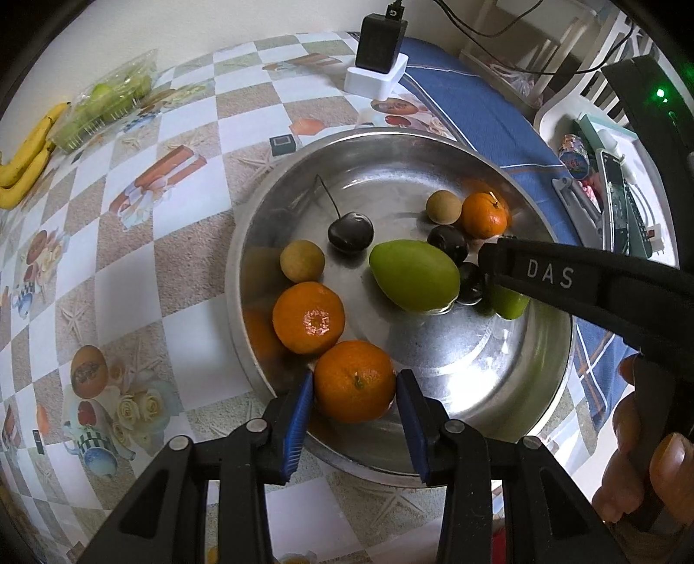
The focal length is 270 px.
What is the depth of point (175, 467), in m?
0.05
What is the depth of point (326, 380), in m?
0.11
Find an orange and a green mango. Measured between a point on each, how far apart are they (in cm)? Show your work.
Orange: at (355, 375), depth ≈ 11.1 cm
Green mango: at (413, 273), depth ≈ 13.5 cm
Offset in the image plane ≈ 5.5 cm
Depth offset = 13.5 - 11.1 = 2.4 cm
Straight-line distance = sqrt(offset in the image plane^2 + depth offset^2) = sqrt(5.5^2 + 2.4^2) = 6.0 cm
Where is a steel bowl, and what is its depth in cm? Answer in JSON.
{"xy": [497, 375], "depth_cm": 16.2}
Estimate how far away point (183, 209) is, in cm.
16.3
